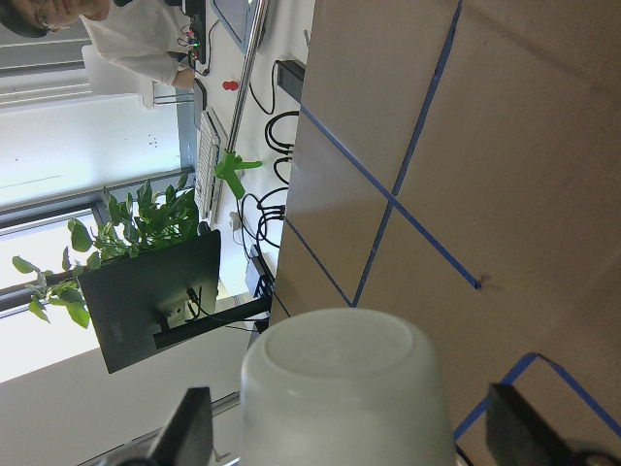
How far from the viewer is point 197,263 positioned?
1093 mm

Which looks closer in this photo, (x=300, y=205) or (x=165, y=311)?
(x=300, y=205)

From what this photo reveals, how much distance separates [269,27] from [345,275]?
1.631 feet

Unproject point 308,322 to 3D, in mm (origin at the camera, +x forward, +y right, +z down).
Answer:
(146, -3, 30)

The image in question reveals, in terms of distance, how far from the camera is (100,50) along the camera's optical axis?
146.4 cm

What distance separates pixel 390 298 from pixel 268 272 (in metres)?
0.605

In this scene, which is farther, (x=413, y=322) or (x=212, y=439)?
(x=413, y=322)

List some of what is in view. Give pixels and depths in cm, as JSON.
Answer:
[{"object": "cup", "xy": [344, 389], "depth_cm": 12.0}]

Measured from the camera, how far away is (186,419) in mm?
122

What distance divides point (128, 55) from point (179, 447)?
64.52 inches

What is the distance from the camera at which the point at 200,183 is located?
147.3 cm

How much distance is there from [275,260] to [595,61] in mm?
877

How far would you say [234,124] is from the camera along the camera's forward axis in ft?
3.081

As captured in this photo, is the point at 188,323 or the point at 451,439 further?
the point at 188,323

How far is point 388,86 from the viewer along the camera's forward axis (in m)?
0.528

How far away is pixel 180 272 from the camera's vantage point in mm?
1078

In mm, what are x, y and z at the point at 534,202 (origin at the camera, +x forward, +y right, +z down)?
(409, 199, -25)

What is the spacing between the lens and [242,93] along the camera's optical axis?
88.8cm
